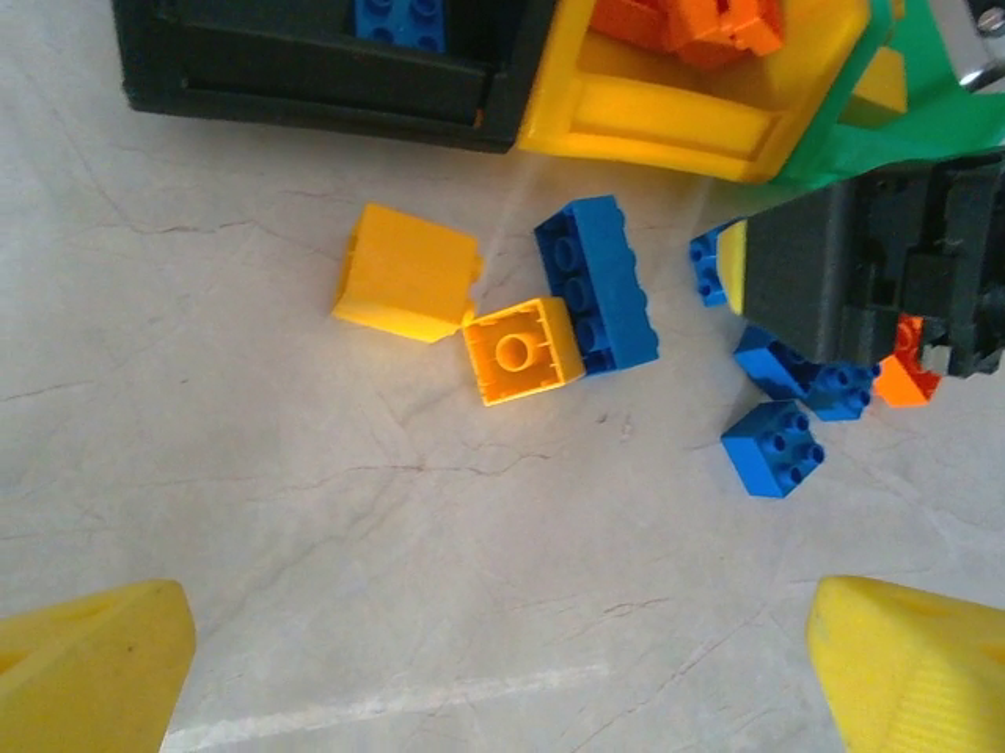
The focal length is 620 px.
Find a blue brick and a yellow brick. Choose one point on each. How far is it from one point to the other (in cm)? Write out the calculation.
Blue brick: pixel (588, 258), depth ≈ 22.1 cm
Yellow brick: pixel (410, 267), depth ≈ 19.5 cm
Difference across the image ≈ 6.1 cm
Depth difference = 22.1 − 19.5 = 2.6 cm
Straight-line distance = √(difference across the image² + depth difference²) = √(6.1² + 2.6²) = 6.6 cm
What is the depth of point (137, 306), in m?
0.192
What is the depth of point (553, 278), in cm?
24.7
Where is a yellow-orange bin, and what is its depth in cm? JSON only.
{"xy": [608, 101], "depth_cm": 21.6}
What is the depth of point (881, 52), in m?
0.294
